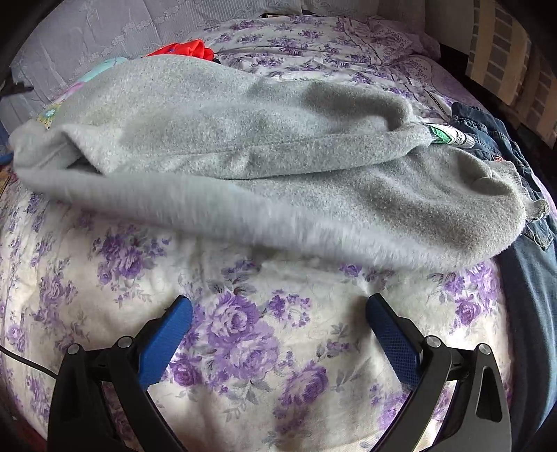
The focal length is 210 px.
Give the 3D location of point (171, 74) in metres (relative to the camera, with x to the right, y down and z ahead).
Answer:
(-0.107, -0.160, 0.145)

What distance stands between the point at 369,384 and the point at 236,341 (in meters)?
0.068

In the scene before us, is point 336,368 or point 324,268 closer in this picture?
point 336,368

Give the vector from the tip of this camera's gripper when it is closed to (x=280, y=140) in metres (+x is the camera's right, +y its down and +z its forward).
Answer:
(-0.001, -0.102, 0.008)

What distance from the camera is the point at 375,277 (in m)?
0.105

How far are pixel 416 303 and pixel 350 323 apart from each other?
0.132 ft

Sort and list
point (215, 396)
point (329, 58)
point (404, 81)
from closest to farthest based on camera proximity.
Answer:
point (215, 396) → point (404, 81) → point (329, 58)

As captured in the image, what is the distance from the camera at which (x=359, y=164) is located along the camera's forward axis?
121 mm

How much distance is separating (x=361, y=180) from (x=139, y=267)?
14.9 cm

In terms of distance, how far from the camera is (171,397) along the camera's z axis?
0.241 ft

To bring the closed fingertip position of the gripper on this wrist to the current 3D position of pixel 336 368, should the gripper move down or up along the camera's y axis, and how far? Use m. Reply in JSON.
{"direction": "down", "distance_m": 0.023}

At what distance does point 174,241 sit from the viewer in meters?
0.123

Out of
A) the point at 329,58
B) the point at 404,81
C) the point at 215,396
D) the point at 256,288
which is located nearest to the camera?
the point at 215,396

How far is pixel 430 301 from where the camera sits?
0.093 metres

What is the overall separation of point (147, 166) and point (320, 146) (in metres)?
0.126

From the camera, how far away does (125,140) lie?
5.68 inches

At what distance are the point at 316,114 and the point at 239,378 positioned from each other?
186mm

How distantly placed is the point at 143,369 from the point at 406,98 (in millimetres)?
432

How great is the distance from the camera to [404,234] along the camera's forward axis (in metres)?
0.104

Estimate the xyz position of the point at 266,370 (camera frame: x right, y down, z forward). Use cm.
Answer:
(-0.6, 6.1, 8.4)

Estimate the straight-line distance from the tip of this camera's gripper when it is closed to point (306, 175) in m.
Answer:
0.077

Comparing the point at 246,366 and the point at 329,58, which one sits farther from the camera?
the point at 329,58

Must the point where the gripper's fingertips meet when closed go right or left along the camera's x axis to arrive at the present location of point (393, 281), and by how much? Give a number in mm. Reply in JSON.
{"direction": "right", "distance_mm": 60}

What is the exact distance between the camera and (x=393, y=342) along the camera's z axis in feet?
0.237

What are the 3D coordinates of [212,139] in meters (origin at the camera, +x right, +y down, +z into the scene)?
(-0.050, -0.073, 0.143)

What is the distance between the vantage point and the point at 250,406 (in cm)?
7.4
